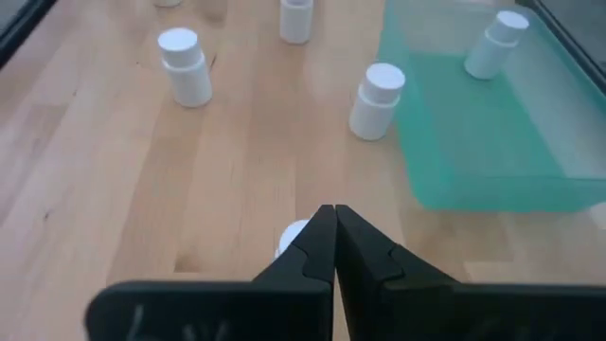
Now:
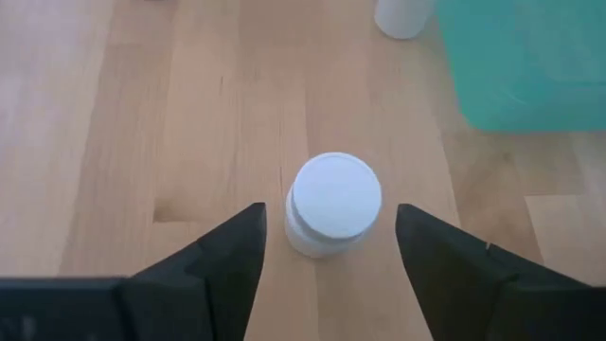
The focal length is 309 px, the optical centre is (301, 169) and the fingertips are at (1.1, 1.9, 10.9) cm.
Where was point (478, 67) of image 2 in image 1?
[422, 162]
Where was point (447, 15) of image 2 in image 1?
[403, 124]
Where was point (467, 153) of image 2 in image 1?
[419, 226]
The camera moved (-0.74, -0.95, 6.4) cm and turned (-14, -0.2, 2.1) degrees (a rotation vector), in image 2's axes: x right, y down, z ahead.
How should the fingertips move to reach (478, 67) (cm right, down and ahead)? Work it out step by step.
Match in image 1: (422, 162)
Lens distortion: small
Without the rotation = (422, 162) rotated by (14, 0.2, -2.1) degrees = (426, 80)
Parallax in x = 426 - 478 = -52 px
Pixels from centre = 426 - 301 = 125 px
Depth = (focal length · move right - pixels from centre · move ahead) / parallax = (309 · (-0.74) - 125 · 6.4) / (-52) = (-228.66 - 800) / (-52) = -1028.66 / (-52) = 19.8 cm
Right of the camera ≈ 11.5 cm
Down from the camera ≈ -6.6 cm
Offset = (right, down, depth) - fingertips = (11.5, -6.6, 19.8) - (1.1, 1.9, 10.9) = (10.4, -8.5, 8.9) cm
Between the fingers? no
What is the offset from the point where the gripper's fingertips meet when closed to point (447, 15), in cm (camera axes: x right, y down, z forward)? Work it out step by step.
Match in image 1: (403, 124)
Lens distortion: small
Without the rotation = (403, 124) rotated by (14, 0.2, -2.1) degrees = (408, 38)
Parallax in x = 408 - 447 = -39 px
Pixels from centre = 408 - 301 = 107 px
Depth = (focal length · move right - pixels from centre · move ahead) / parallax = (309 · (-0.74) - 107 · 6.4) / (-39) = (-228.66 - 684.8) / (-39) = -913.46 / (-39) = 23.4 cm
Right of the camera ≈ 11.2 cm
Down from the camera ≈ -11.8 cm
Offset = (right, down, depth) - fingertips = (11.2, -11.8, 23.4) - (1.1, 1.9, 10.9) = (10.1, -13.7, 12.5) cm
Between the fingers? no
